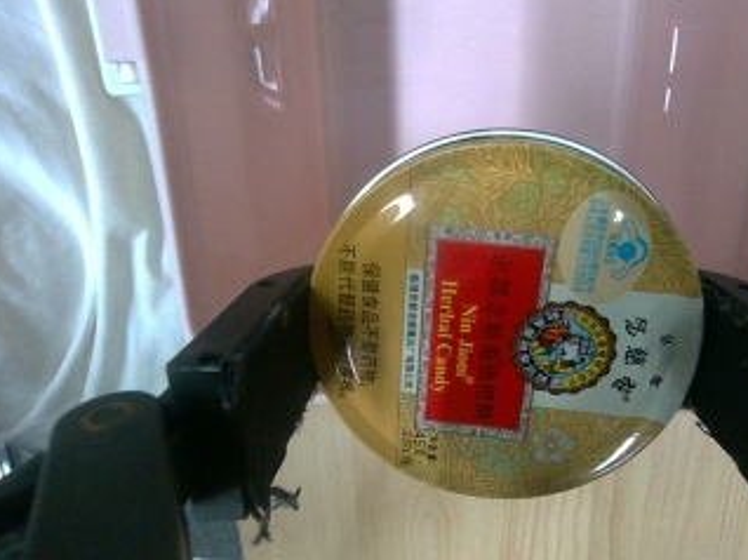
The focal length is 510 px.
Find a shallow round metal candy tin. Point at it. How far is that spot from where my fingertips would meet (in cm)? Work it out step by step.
Where the fingertips would meet: pixel (486, 307), depth ≈ 11.2 cm
Shallow round metal candy tin: pixel (509, 314), depth ≈ 8.5 cm
Forward = object depth - fingertip depth = 8.5 - 11.2 = -2.7 cm
Right of the fingertips ≈ 0.2 cm
Down from the fingertips ≈ 0.0 cm
Distance = √(forward² + right² + down²) = √((-2.7)² + 0.2² + 0.0²) = 2.7 cm
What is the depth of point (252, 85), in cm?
24.1
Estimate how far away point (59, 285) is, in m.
0.277
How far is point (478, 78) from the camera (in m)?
0.234
